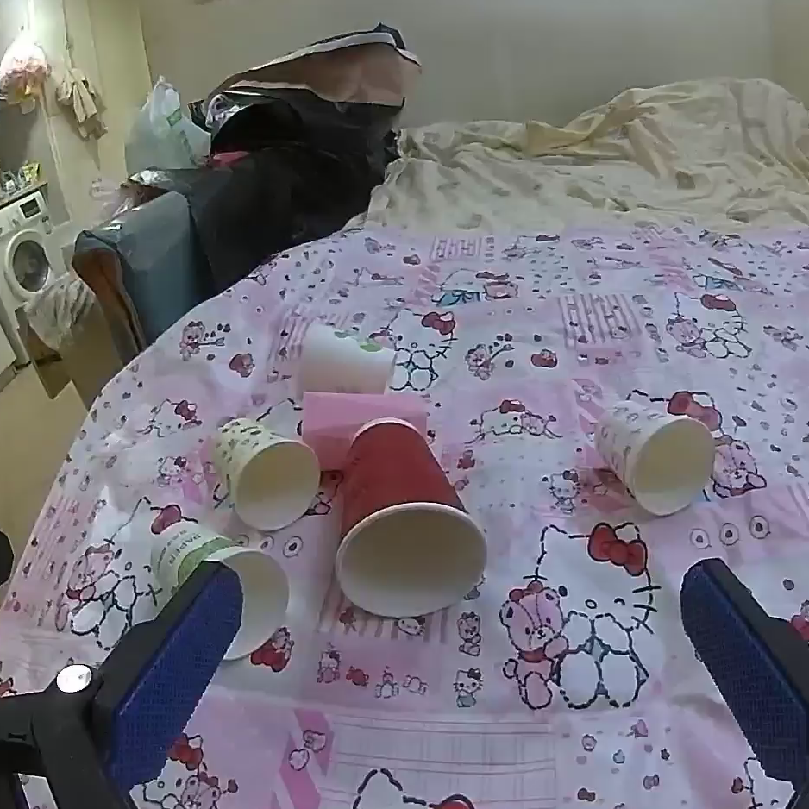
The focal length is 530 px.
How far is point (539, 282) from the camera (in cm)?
66.3
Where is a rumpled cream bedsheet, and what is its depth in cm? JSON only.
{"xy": [699, 168], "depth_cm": 108.9}
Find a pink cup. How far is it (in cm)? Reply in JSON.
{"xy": [354, 423], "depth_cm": 38.9}
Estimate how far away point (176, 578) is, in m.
0.267
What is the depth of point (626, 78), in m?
1.322
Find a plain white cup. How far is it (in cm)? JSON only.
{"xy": [346, 358], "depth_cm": 46.4}
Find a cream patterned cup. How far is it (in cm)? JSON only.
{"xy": [264, 470], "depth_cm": 34.4}
